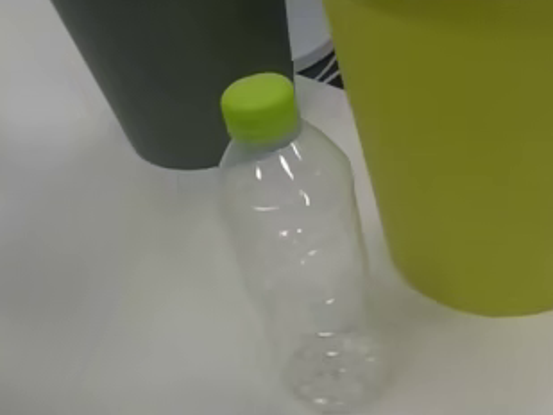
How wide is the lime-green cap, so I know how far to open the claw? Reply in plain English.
The width across the lime-green cap works out to 3.0cm.

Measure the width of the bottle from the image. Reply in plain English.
To fit around the bottle, the fingers should spread 5.9cm.

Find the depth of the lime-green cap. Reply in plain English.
The lime-green cap is at a depth of 28.0cm.

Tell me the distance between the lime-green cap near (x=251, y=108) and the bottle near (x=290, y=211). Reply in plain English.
A straight line from the lime-green cap near (x=251, y=108) to the bottle near (x=290, y=211) would be 4.7cm long.

